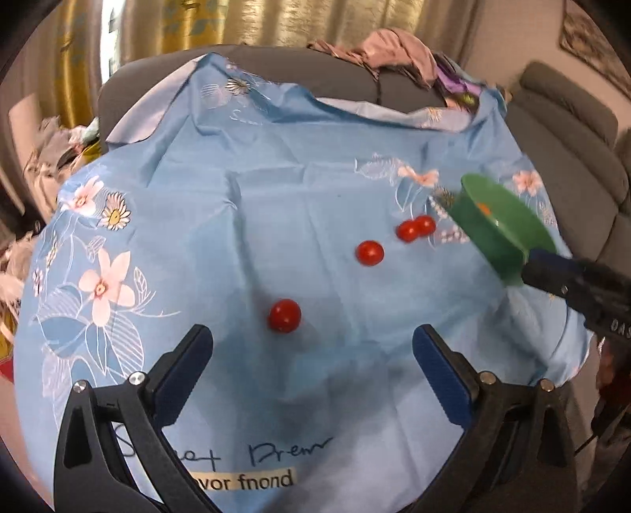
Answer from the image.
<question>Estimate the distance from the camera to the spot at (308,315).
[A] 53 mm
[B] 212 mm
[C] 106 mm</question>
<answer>B</answer>
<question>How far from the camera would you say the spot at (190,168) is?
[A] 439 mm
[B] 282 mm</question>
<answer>B</answer>
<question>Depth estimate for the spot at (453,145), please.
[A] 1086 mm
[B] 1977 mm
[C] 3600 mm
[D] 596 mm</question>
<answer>D</answer>
